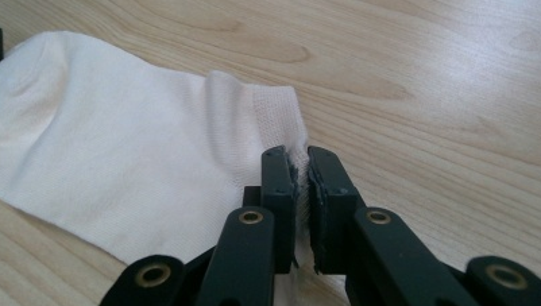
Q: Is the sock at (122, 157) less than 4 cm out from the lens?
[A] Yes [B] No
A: [B]
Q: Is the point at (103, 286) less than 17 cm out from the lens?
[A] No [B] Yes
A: [B]
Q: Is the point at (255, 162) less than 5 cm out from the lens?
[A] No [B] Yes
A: [A]
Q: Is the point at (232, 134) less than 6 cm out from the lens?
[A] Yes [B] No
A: [B]
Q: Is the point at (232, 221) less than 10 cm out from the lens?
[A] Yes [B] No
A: [A]
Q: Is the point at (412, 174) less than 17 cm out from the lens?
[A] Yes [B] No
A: [A]
